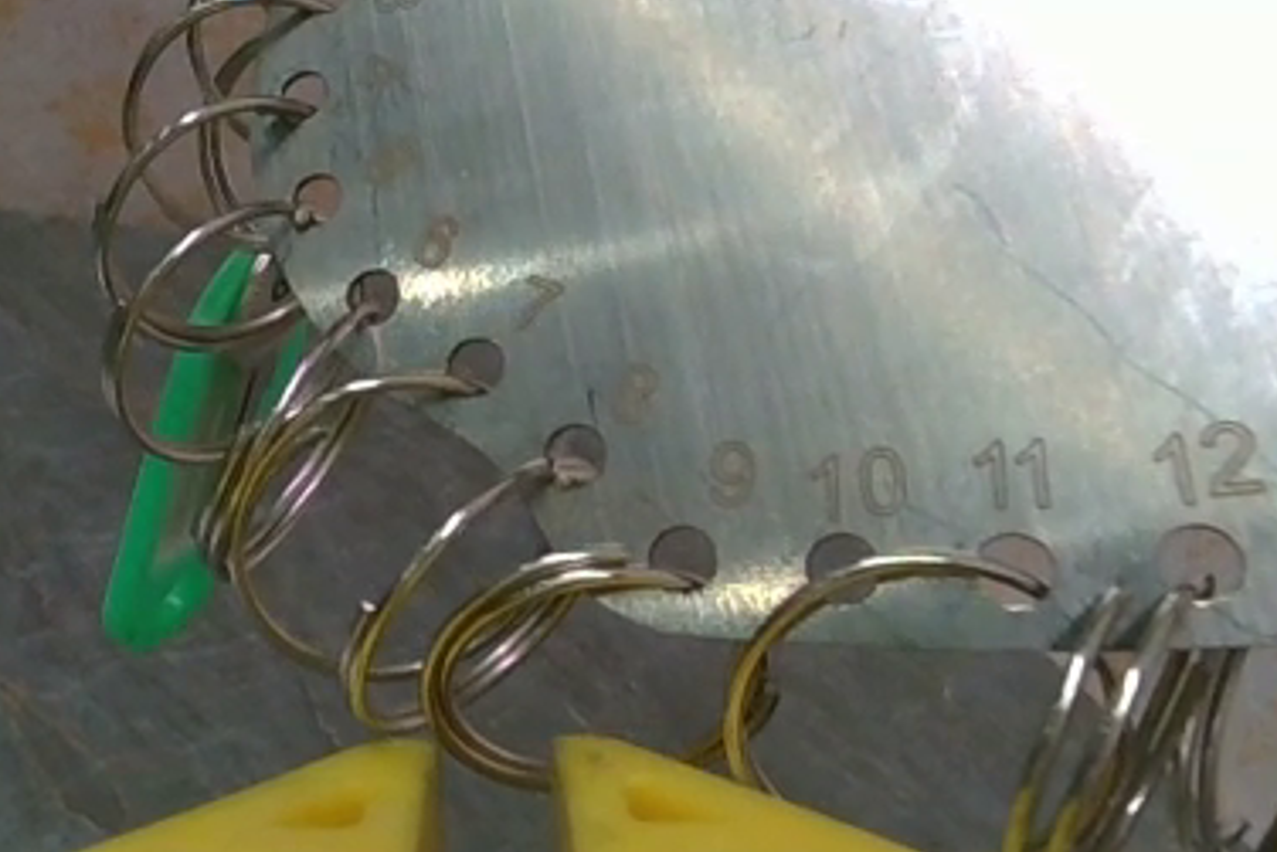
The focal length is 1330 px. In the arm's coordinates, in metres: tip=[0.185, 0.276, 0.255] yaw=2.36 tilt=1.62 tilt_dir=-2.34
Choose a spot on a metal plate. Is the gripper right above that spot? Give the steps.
Metal plate: at (1091, 201)
Spot straight below the gripper: (504, 800)
Offset right in the picture ~ 0.016 m
Offset up in the picture ~ 0.002 m
Picture right, in the arm's axes = (cos(yaw), sin(yaw)) = (cos(2.36), sin(2.36)) = (-0.710, 0.704)
Picture up, in the arm's axes = (-sin(yaw), cos(yaw)) = (-0.704, -0.710)
Move = offset right * picture right + offset up * picture up = 0.016 * (-0.710, 0.704) + 0.002 * (-0.704, -0.710) = (-0.013, 0.010) m
Target = tip + move = (0.185, 0.276) + (-0.013, 0.010) = (0.172, 0.286) m
Distance to move = sqrt((-0.013)**2 + 0.010**2) = 0.016 m
Lined up (within 0.02 m)? 0.016 < 0.02, so yes
